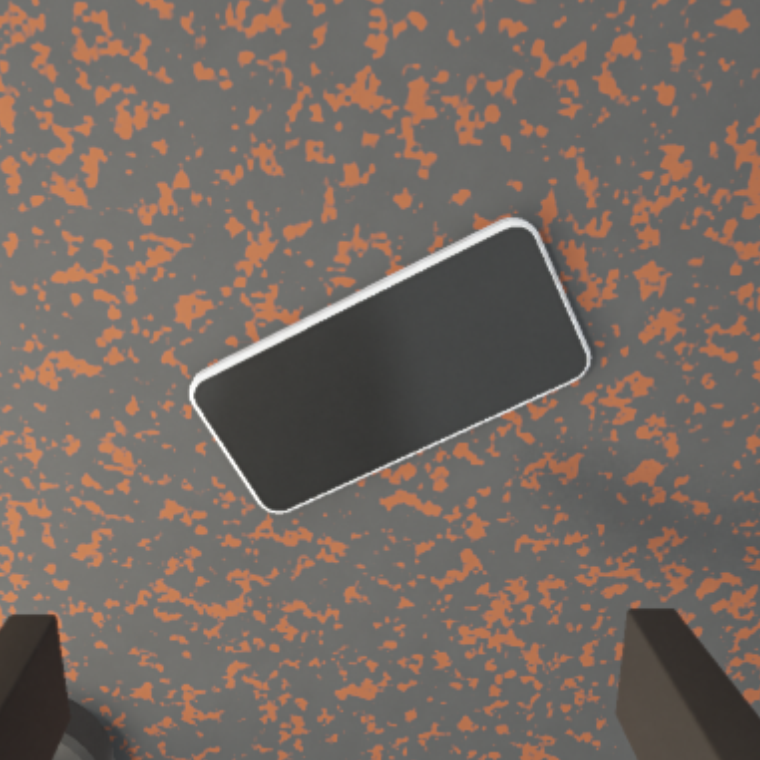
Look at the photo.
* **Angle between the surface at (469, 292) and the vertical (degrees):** 90
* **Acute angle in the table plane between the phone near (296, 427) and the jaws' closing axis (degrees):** 27
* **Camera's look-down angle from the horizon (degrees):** 65
